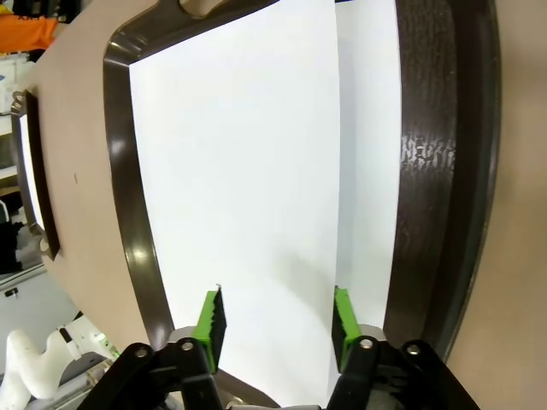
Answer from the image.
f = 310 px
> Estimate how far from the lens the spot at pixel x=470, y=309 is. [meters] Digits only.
0.141
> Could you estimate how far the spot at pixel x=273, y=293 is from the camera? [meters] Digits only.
0.214
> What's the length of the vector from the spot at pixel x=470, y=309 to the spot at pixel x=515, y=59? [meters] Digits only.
0.131
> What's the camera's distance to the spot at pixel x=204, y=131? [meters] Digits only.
0.197
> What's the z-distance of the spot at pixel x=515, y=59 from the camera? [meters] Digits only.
0.096
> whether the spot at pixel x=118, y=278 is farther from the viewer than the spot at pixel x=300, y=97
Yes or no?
Yes.
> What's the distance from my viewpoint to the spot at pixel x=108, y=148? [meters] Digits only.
0.250
